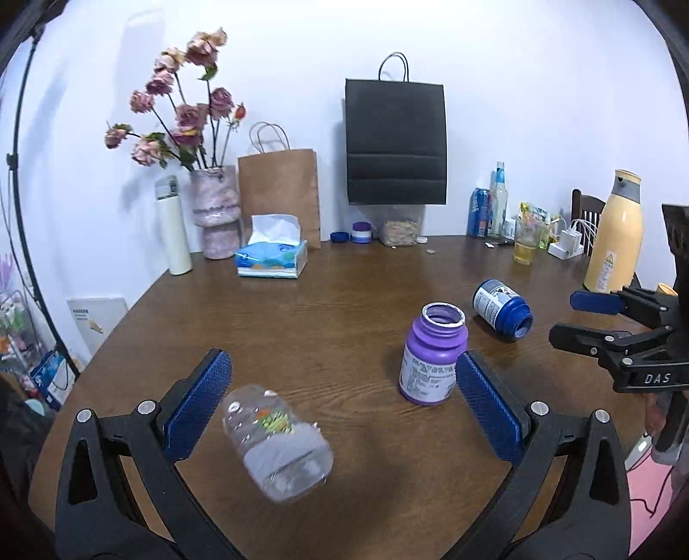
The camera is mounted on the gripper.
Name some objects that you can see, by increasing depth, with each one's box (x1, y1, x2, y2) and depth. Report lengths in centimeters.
clear plastic jar: [221, 385, 333, 502]; 14.4 cm
purple bottle: [399, 302, 469, 405]; 22.2 cm
blue bottle: [473, 279, 533, 341]; 31.7 cm
white water bottle: [155, 176, 192, 275]; 49.7 cm
blue tissue box: [235, 240, 307, 278]; 52.1 cm
black paper bag: [345, 53, 447, 205]; 56.6 cm
drinking glass: [513, 208, 544, 264]; 58.4 cm
marbled flower vase: [190, 165, 242, 259]; 58.9 cm
brown paper bag: [238, 122, 320, 248]; 64.5 cm
clear glass bottle: [488, 162, 508, 237]; 76.1 cm
blue drink can: [467, 188, 490, 238]; 77.1 cm

